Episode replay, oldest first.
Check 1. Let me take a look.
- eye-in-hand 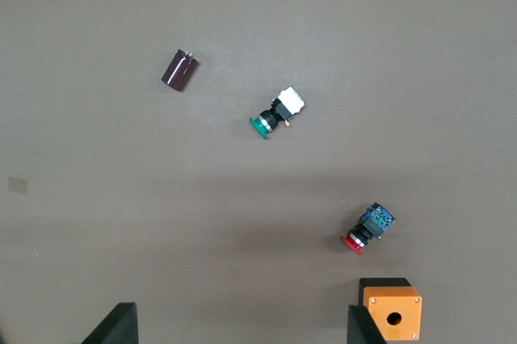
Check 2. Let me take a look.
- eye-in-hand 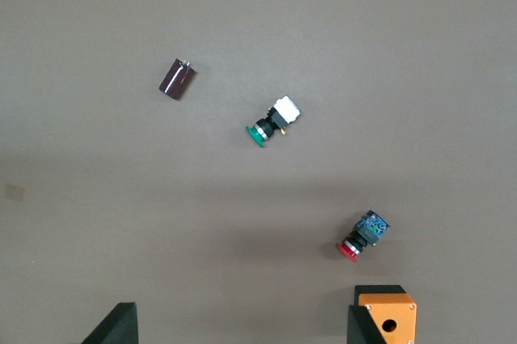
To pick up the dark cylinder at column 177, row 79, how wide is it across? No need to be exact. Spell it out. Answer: Three centimetres.
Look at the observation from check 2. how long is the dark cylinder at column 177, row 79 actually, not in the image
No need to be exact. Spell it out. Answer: Six centimetres.
